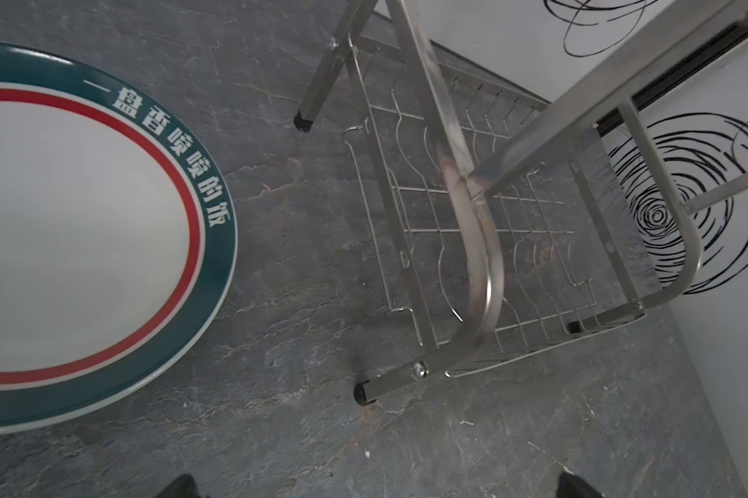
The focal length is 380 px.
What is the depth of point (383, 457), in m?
0.276
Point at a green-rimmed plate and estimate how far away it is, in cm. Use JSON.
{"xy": [15, 235], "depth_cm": 20.3}
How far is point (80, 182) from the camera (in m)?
0.228
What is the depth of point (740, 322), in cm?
62.3
